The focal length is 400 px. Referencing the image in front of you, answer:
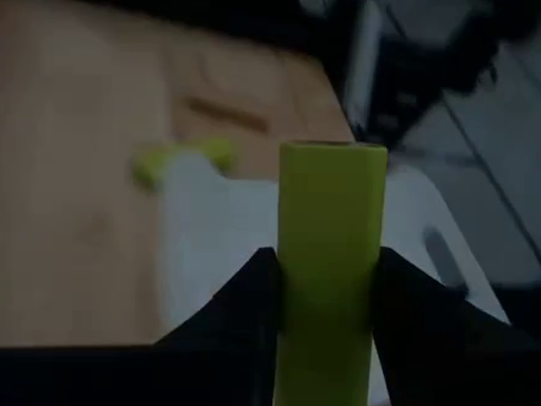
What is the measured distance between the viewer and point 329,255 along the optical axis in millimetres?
103

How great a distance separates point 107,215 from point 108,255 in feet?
0.097

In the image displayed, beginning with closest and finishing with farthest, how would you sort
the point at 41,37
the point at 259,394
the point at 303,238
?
the point at 259,394 < the point at 303,238 < the point at 41,37

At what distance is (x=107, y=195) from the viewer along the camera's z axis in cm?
27.4

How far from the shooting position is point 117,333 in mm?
227

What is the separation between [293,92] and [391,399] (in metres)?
0.382

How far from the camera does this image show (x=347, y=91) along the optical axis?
1.503 ft

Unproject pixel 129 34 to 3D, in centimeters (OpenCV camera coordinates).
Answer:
(-13.2, -15.7, 37.7)

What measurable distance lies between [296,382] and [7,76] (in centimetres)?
30.7

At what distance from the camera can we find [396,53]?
1.577 feet

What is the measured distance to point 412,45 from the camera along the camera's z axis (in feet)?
1.611

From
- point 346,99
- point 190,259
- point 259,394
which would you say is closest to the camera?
point 259,394

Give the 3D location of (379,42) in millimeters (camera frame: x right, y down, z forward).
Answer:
(129, -190, 460)

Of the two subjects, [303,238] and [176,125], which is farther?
[176,125]

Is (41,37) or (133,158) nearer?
(133,158)

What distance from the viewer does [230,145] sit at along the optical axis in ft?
1.131

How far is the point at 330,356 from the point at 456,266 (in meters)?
0.203

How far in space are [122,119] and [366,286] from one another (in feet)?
0.881

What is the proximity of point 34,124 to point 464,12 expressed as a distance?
50.5cm

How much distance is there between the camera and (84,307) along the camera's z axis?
8.98 inches

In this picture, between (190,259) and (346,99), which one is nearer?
(190,259)

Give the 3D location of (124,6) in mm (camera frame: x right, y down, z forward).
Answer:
(-143, -193, 396)

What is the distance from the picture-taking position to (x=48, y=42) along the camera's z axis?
0.331m
